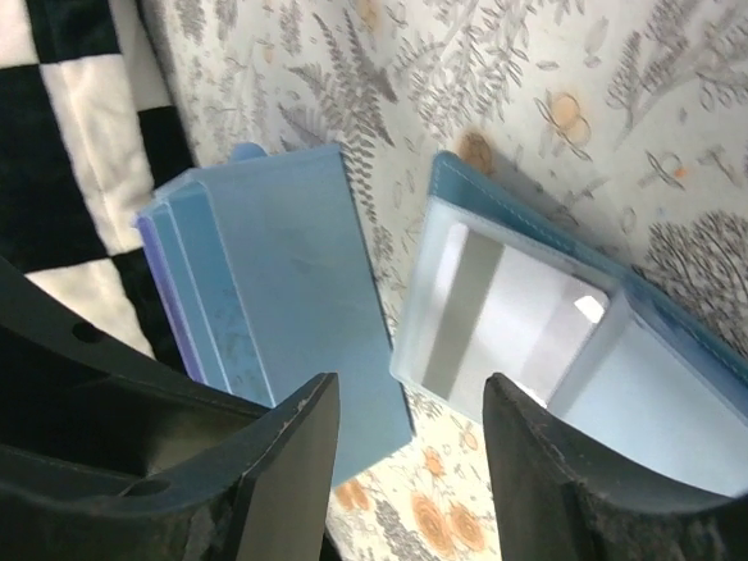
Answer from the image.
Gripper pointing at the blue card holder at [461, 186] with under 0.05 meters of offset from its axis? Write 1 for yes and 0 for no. 1
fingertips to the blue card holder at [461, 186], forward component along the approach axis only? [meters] Looks like 0.071 meters.
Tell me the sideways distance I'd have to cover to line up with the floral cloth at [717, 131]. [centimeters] Estimate: 7.3 centimeters right.
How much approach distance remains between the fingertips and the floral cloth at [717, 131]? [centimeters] Approximately 3.5 centimeters.
